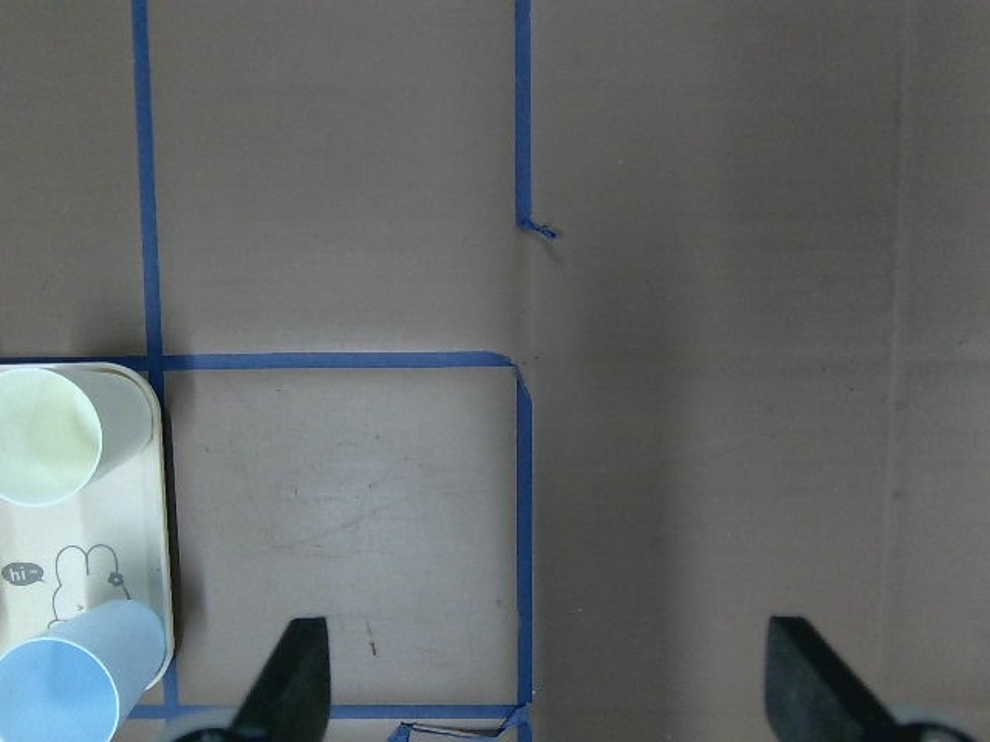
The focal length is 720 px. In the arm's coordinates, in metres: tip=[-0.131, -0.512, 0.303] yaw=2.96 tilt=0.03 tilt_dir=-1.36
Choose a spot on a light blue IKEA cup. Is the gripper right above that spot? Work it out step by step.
Light blue IKEA cup: at (73, 680)
Where the gripper would land: (524, 424)
Offset right in the picture ≈ -0.287 m
Offset up in the picture ≈ -0.155 m
Picture right, in the arm's axes = (cos(yaw), sin(yaw)) = (cos(2.96), sin(2.96)) = (-0.984, 0.181)
Picture up, in the arm's axes = (-sin(yaw), cos(yaw)) = (-0.181, -0.984)
Move = offset right × picture right + offset up × picture up = -0.287 × (-0.984, 0.181) + (-0.155) × (-0.181, -0.984) = (0.310, 0.101) m
New position = tip + move = (-0.131, -0.512) + (0.310, 0.101) = (0.179, -0.411) m
Distance to move = √(0.310² + 0.101²) = 0.326 m
Lined up (within 0.02 m)? 0.326 ≥ 0.02, so no
